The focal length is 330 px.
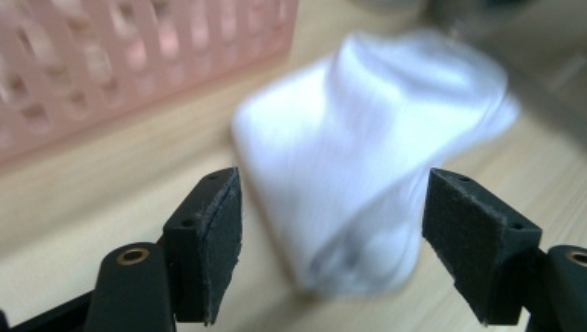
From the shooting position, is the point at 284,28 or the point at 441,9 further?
the point at 441,9

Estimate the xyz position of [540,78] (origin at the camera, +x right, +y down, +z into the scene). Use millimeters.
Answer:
(169, -60, 220)

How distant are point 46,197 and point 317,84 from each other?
13.5cm

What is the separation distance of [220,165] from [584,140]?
215mm

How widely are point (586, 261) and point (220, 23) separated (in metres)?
0.156

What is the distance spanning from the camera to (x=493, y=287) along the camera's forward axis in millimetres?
67

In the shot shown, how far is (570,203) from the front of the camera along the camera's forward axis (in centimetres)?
16.9

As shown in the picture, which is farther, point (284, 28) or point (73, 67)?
point (284, 28)

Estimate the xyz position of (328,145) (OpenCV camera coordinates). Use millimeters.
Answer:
(16, -10, 154)

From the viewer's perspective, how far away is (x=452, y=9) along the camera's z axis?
25.3cm

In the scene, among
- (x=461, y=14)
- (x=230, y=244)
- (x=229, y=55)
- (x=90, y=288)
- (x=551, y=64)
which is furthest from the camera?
(x=461, y=14)

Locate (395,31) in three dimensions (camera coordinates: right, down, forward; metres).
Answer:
(0.073, -0.096, 0.233)

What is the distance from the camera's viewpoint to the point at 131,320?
0.050 m

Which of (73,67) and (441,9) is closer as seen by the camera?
(73,67)

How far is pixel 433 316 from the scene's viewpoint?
0.133m

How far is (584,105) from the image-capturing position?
0.210 metres

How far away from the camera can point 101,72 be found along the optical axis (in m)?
0.139

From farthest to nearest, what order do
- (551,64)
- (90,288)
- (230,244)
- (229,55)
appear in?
(551,64)
(229,55)
(90,288)
(230,244)

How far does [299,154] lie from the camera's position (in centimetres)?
15.2

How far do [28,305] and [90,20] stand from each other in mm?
106

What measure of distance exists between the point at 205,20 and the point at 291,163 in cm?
7.5

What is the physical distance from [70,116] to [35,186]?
3.4cm

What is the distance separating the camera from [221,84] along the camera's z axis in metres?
0.189
